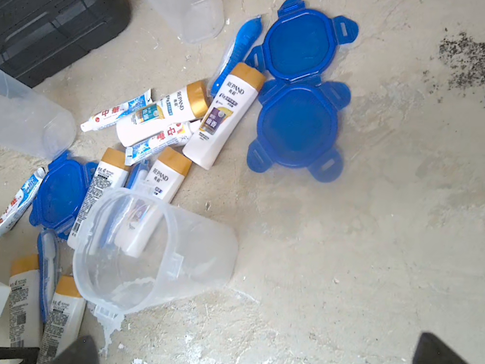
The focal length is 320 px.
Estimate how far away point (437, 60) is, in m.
0.325
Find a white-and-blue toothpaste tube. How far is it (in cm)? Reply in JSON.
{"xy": [23, 199], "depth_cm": 44.6}
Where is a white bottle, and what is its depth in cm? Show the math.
Pixel: (243, 82)
Edge pixels: (193, 161), (253, 68)
Apparent span = √((253 − 193)² + (161 − 68)²) = 111 px
Real span ≈ 11.8 cm
Depth = focal length × real span ÷ apparent span = 320 × 11.8 ÷ 111 = 34.0 cm
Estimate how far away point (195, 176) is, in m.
0.379
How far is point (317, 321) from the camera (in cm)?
30.1
